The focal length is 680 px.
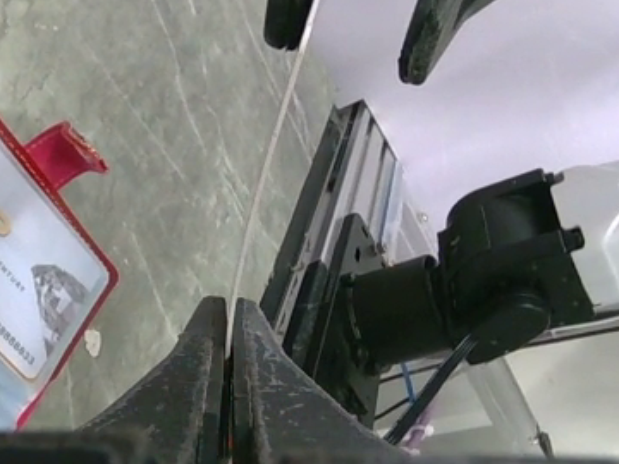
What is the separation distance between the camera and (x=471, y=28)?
0.62 metres

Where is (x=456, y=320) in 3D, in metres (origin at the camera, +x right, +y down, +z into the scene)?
(0.083, 0.050, 0.396)

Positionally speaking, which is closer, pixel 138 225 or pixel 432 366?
pixel 138 225

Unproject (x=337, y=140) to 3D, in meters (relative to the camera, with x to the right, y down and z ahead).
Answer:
(0.024, -0.082, 0.609)

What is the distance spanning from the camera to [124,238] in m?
0.28

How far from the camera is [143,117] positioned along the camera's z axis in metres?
0.33

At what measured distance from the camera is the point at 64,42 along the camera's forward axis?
0.29 metres

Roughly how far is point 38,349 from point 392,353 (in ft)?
0.86

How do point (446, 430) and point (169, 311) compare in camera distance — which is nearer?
point (169, 311)

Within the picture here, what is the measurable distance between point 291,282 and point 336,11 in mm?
315

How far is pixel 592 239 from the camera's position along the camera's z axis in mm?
356

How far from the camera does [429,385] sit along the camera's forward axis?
406 millimetres

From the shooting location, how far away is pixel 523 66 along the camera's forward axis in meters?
0.63

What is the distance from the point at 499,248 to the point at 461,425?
1.649 feet

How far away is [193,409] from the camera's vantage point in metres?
0.08

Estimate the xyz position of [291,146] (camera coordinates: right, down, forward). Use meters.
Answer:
(-0.014, -0.060, 0.480)

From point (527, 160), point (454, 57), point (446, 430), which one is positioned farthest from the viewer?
point (446, 430)

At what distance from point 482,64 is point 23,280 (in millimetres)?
525

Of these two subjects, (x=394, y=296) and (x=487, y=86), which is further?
(x=487, y=86)

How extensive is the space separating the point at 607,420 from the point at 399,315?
0.72m

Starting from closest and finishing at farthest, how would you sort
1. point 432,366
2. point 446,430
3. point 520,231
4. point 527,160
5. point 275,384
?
point 275,384, point 520,231, point 432,366, point 527,160, point 446,430

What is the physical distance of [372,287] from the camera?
1.412 ft

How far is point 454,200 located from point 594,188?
36.1 centimetres
